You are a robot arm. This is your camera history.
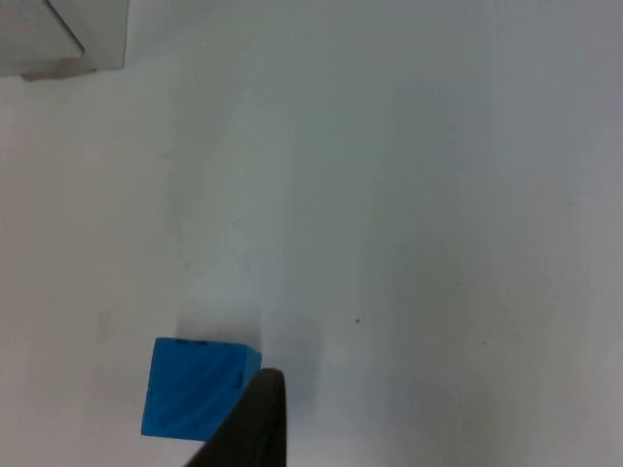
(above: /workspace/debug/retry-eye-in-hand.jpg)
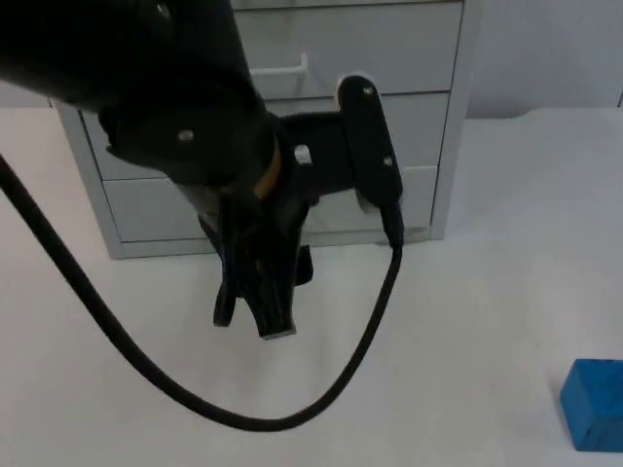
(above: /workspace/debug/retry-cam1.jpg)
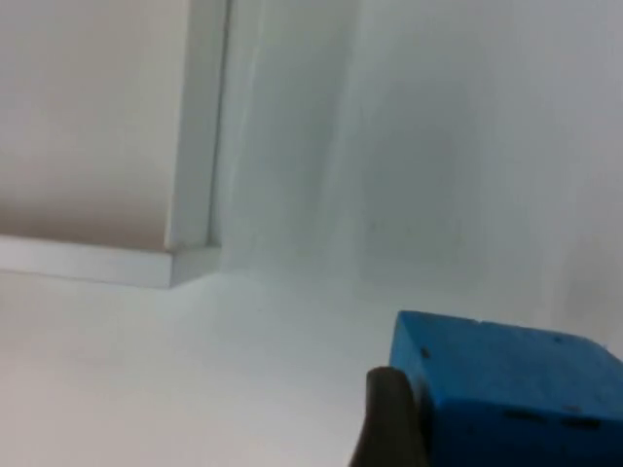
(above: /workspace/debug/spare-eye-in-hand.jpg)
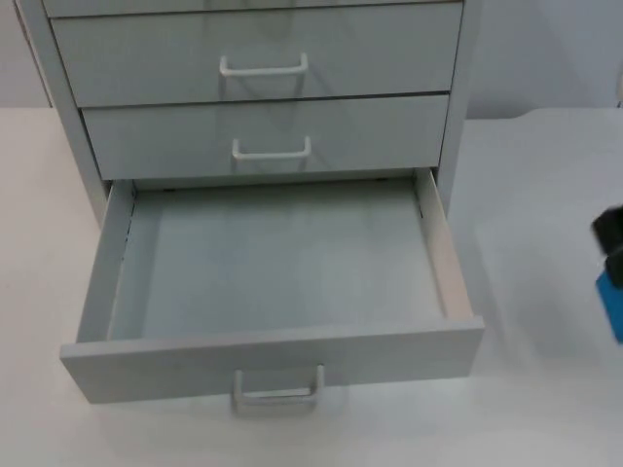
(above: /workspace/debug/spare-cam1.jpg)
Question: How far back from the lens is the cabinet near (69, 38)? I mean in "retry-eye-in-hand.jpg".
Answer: 380mm

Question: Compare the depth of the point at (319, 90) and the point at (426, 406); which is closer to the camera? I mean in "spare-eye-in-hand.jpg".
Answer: the point at (426, 406)

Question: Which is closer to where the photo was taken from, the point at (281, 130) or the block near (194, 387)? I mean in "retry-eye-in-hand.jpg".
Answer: the block near (194, 387)

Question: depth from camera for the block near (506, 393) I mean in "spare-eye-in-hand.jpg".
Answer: 104mm

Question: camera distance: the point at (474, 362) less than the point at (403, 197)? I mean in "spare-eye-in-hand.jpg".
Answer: yes

